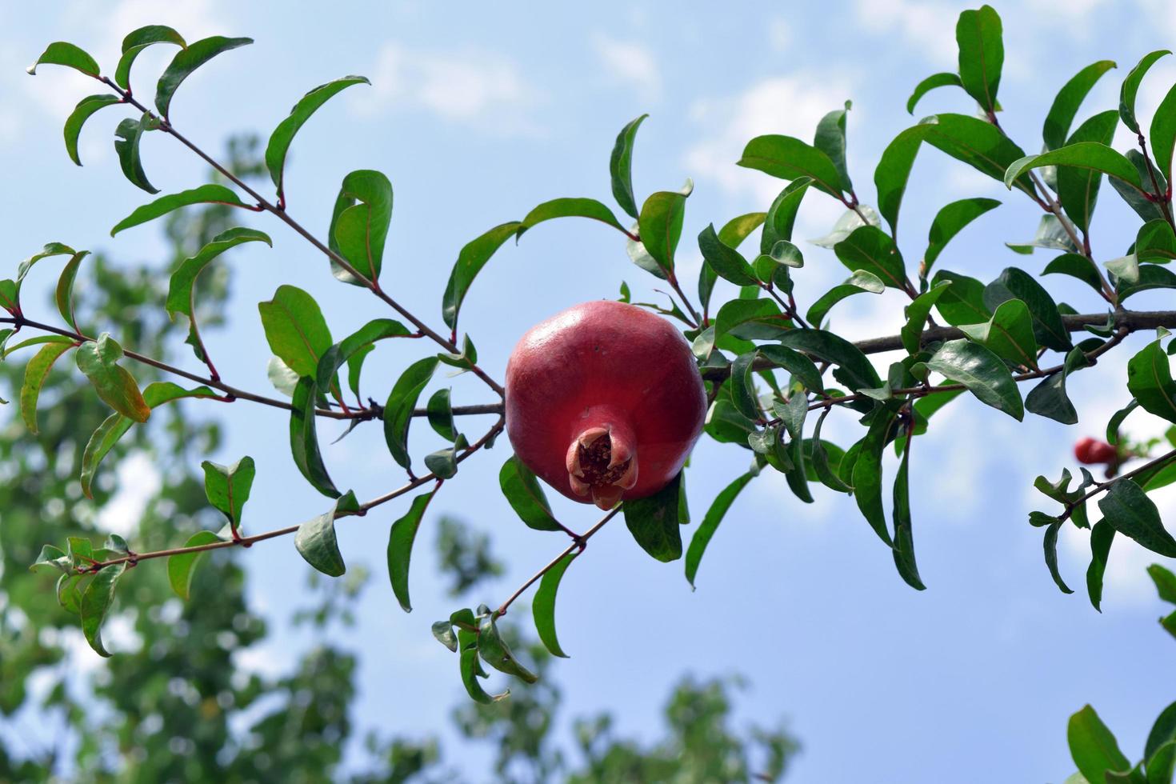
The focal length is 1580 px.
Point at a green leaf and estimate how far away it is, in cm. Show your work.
Location: (905, 526)
Edges: (902, 451), (911, 586)
Span in pixels = sqrt((911 - 902)^2 + (586 - 451)^2) = 135 px
Real span ≈ 5.3 cm
Distance = focal length * real span / span in pixels = 1580 * 5.3 / 135 = 62.0 cm
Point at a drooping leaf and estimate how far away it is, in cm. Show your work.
Location: (405, 546)
Edges: (402, 608), (417, 496)
Span in pixels = sqrt((417 - 402)^2 + (608 - 496)^2) = 113 px
Real span ≈ 4.8 cm
Distance = focal length * real span / span in pixels = 1580 * 4.8 / 113 = 67.1 cm
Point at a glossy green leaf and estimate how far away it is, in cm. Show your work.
Location: (179, 202)
Edges: (110, 230), (230, 190)
Span in pixels = sqrt((230 - 110)^2 + (230 - 190)^2) = 126 px
Real span ≈ 5.4 cm
Distance = focal length * real span / span in pixels = 1580 * 5.4 / 126 = 67.7 cm
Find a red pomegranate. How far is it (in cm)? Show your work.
Location: (605, 401)
Edges: (560, 314), (647, 495)
Span in pixels = sqrt((647 - 560)^2 + (495 - 314)^2) = 201 px
Real span ≈ 7.7 cm
Distance = focal length * real span / span in pixels = 1580 * 7.7 / 201 = 60.5 cm
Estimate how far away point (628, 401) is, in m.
0.600
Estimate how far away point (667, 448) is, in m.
0.610
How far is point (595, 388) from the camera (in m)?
0.600
